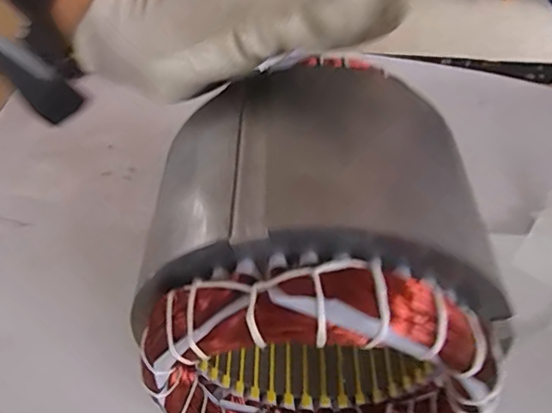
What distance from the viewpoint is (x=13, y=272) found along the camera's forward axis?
0.338 metres

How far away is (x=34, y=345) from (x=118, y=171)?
17.1 centimetres

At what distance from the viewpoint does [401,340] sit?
16.3 cm

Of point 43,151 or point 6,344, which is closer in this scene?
point 6,344

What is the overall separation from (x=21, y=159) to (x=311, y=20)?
31.8 centimetres

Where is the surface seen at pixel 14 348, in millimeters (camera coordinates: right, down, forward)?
(-169, 91, 296)

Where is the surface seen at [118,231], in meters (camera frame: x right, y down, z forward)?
(-0.123, 0.019, 0.375)

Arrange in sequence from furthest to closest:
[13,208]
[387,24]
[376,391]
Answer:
[13,208] > [376,391] > [387,24]

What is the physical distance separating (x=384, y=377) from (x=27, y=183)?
0.314 metres

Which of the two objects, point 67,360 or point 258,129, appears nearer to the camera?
point 258,129

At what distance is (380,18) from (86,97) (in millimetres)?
176

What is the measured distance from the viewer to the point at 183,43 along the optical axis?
0.222m

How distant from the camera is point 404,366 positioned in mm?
246

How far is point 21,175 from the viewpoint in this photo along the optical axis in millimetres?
404

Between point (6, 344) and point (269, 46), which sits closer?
point (269, 46)

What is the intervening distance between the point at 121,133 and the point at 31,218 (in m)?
0.119

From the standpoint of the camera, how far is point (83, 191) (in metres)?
0.402

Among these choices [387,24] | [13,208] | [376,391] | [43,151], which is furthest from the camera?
[43,151]

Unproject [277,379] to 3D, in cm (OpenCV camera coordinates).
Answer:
(-0.1, 9.2, 26.7)

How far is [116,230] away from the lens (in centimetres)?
37.6

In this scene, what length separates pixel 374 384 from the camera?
10.07 inches

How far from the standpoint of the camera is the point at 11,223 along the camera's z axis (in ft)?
1.207

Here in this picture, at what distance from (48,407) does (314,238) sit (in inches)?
7.87
